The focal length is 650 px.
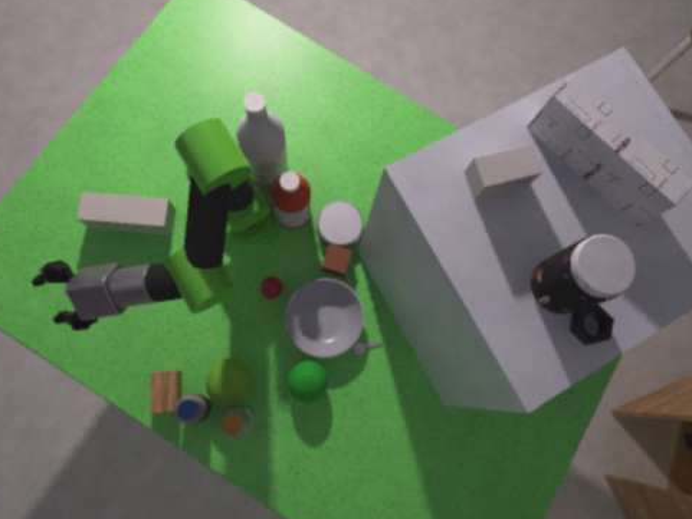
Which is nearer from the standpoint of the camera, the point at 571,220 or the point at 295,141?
the point at 571,220

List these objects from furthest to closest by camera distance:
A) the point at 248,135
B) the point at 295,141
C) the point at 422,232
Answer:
the point at 295,141
the point at 248,135
the point at 422,232

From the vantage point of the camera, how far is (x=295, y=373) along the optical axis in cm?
108.1

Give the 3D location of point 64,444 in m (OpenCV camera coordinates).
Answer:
(-0.786, 0.515, 1.901)

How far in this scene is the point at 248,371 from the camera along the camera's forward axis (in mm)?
1078

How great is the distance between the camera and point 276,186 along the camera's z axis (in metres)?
1.05

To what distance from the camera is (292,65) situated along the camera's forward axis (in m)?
1.25

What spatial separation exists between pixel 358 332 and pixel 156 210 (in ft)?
1.32

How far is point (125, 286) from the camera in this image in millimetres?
909

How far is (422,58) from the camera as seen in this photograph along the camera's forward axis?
2.19 meters

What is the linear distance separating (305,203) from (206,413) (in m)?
0.37

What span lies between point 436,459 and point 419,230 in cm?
53.7

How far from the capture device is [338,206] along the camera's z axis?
1.16 m

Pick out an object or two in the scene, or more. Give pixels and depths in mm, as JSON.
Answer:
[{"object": "block", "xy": [164, 391], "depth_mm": 1080}, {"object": "bottle", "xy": [291, 200], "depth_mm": 1044}]

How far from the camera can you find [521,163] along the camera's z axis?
69.7 cm

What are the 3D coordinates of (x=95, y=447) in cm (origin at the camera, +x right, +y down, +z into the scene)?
(-70.0, 52.4, 190.3)

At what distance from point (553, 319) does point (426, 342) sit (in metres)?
0.32
